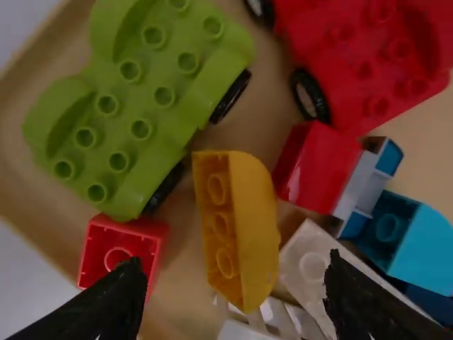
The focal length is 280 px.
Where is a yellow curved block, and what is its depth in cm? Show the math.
Position in the image: (244, 227)
Endpoints: (230, 150), (249, 312)
Apparent span = √((249 - 230)² + (312 - 150)²) = 163 px
Physical span ≈ 6.2 cm
Distance from the camera = focal length × physical span / apparent span = 280 × 6.2 / 163 = 10.7 cm
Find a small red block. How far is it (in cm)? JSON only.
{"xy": [120, 252], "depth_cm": 12.2}
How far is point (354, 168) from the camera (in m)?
0.116
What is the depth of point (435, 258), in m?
0.111
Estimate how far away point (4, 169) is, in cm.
13.4
